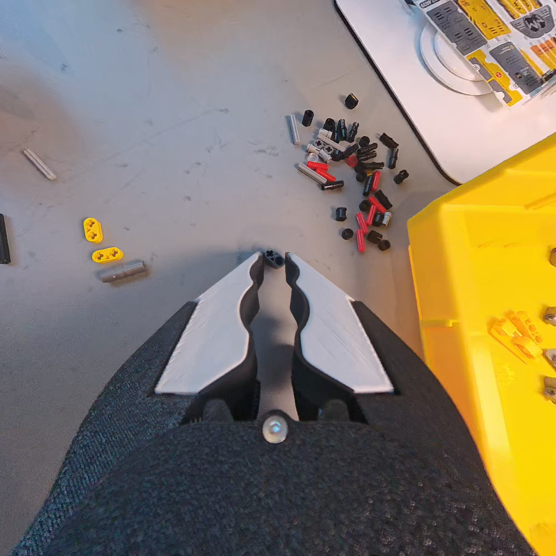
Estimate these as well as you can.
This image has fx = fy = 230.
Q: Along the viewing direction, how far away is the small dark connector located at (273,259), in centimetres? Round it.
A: 15 centimeters.
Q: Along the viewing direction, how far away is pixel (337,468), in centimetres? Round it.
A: 5 centimeters.
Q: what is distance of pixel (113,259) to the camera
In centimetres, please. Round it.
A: 14 centimeters.
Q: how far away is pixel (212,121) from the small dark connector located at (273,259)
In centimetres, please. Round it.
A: 11 centimeters.
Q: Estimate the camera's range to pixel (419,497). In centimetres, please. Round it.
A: 4 centimeters.
